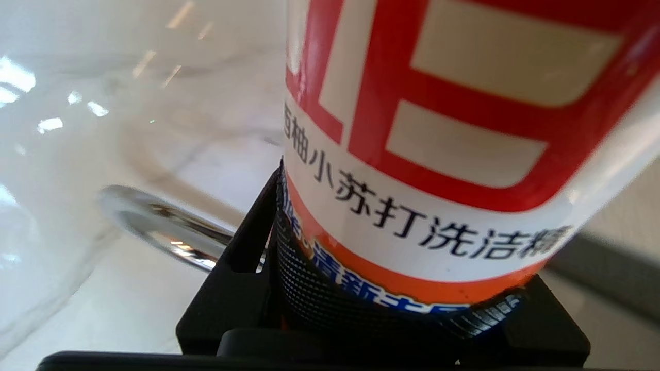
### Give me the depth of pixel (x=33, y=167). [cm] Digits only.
36.1

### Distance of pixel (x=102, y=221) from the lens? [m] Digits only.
0.419

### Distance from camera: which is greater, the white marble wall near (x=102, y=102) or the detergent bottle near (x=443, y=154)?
white marble wall

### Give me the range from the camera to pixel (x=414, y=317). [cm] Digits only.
6.9

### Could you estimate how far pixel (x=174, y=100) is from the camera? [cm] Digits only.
42.0

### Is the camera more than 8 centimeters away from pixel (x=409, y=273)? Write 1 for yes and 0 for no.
0

